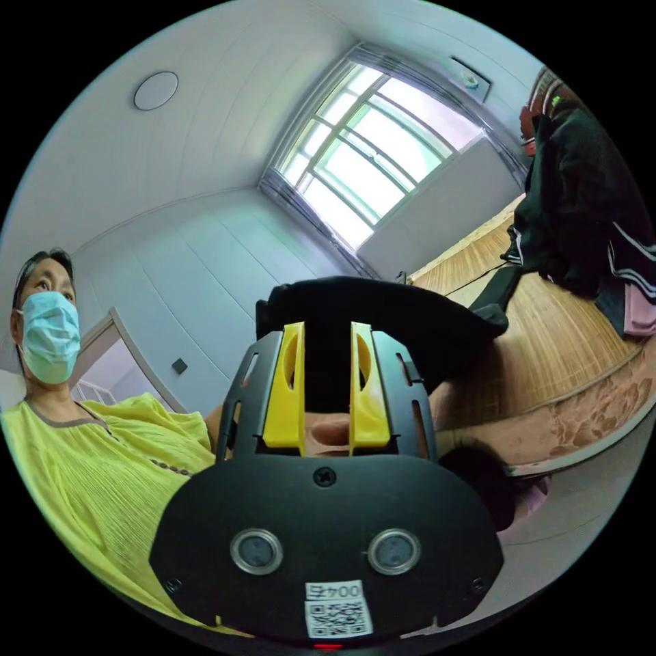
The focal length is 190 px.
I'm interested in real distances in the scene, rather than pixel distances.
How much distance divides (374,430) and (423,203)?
2.472 meters

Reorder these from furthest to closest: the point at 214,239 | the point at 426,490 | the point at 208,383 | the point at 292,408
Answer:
the point at 214,239
the point at 208,383
the point at 292,408
the point at 426,490

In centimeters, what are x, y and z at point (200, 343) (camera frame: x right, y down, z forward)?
(-107.5, 8.7, 139.3)

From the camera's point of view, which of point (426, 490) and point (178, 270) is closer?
point (426, 490)

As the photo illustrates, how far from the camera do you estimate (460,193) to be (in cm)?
141.1

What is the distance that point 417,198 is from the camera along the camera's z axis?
1714mm

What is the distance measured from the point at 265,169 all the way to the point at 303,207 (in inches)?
39.21

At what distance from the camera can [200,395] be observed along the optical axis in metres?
1.244

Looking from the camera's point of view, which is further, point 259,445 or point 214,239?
point 214,239

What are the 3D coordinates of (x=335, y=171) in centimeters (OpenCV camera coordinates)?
(9.6, -222.2, 207.7)

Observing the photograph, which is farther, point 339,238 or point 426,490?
point 339,238

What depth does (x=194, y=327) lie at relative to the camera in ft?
4.624

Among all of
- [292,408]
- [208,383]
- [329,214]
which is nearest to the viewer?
[292,408]

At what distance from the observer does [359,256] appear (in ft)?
8.501

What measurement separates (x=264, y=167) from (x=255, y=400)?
11.838ft

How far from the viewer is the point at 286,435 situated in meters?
0.061

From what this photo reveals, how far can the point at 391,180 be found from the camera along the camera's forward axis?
1778mm

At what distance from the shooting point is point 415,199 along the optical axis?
1730 millimetres

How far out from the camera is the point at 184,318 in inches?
54.56

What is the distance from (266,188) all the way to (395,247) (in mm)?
2305

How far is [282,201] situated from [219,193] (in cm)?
100.7

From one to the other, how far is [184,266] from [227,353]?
1.044 meters

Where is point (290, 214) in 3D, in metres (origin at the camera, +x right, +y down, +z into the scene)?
(-0.592, -1.865, 2.647)
